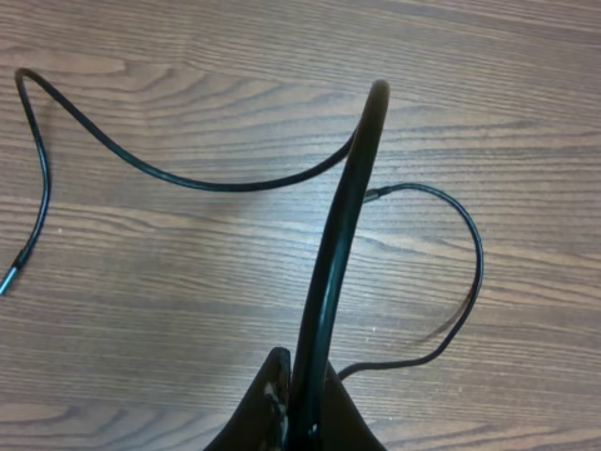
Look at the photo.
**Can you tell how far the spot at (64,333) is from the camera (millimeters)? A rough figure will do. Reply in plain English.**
325 millimeters or so.

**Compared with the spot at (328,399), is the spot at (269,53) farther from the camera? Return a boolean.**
true

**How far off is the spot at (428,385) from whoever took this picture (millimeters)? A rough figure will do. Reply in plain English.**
The spot at (428,385) sits about 360 millimeters away.

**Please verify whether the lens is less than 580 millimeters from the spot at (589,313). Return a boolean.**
true

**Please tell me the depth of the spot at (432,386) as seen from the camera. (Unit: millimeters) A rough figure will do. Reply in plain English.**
Maybe 360 millimeters.

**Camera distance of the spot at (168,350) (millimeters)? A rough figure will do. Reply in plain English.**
About 334 millimeters from the camera.

